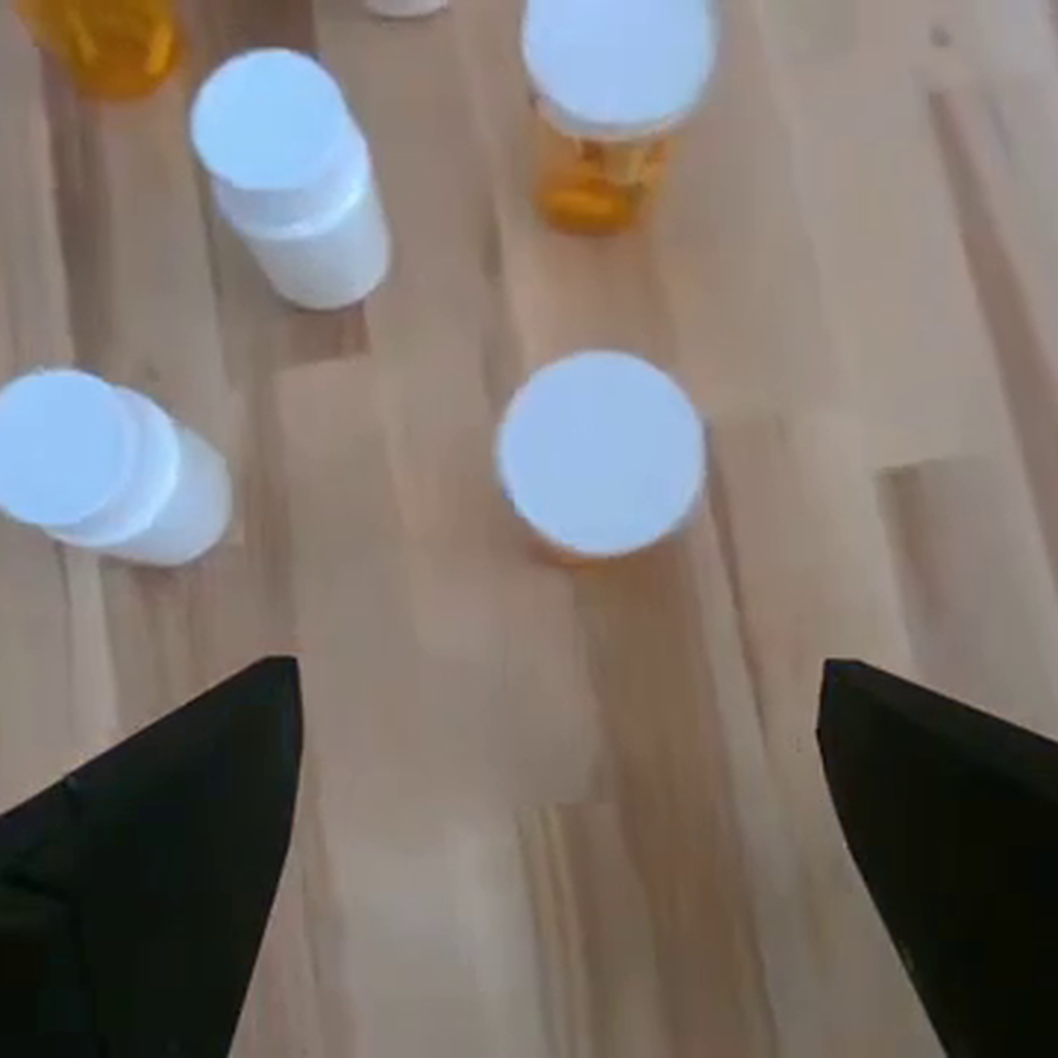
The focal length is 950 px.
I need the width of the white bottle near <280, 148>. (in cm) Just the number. 3.8
